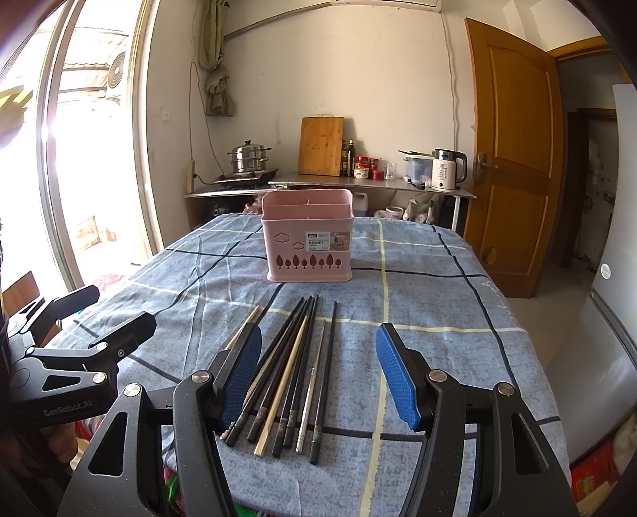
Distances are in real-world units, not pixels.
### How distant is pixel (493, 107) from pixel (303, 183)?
around 1.28 metres

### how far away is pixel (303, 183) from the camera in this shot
around 1.33 metres

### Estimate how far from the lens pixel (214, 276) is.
around 0.42 metres

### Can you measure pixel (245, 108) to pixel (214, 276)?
around 1.75 metres

